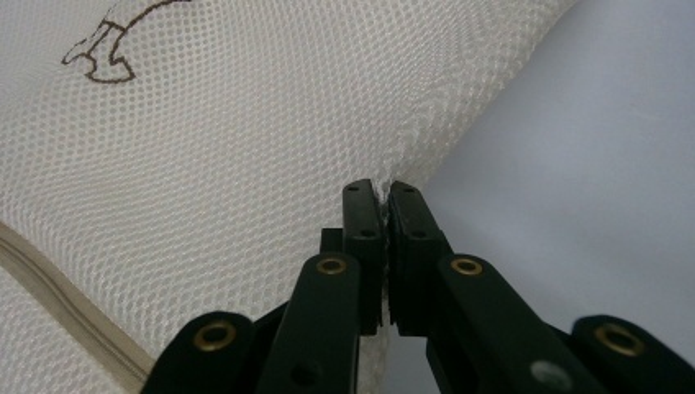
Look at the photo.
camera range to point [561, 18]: 17.2 cm
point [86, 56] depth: 19.3 cm
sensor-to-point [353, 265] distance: 7.1 cm
